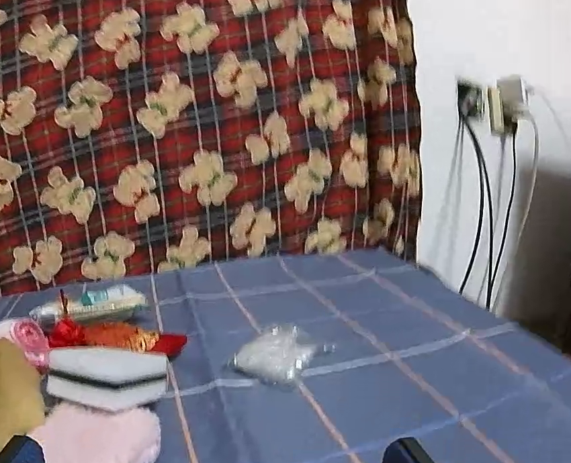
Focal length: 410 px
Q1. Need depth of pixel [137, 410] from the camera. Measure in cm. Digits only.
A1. 20.3

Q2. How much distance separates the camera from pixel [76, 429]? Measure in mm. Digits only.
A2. 182

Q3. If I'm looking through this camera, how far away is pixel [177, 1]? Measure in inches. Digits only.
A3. 19.1

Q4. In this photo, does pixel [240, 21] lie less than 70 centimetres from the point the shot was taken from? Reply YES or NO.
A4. YES

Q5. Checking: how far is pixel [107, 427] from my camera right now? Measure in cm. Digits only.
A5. 18.4

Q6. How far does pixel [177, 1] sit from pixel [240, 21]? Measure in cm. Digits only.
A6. 8.8

